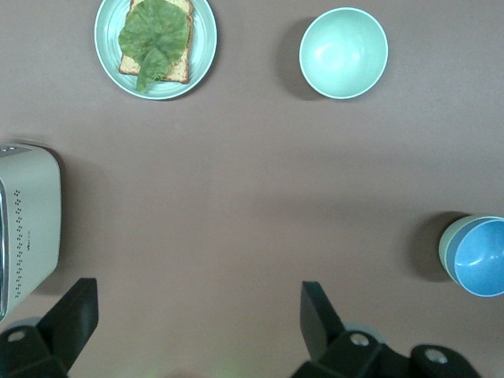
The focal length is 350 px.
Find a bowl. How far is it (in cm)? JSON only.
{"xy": [344, 49], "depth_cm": 56.5}
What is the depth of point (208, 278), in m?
0.656
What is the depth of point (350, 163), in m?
0.610
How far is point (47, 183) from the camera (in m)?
0.565
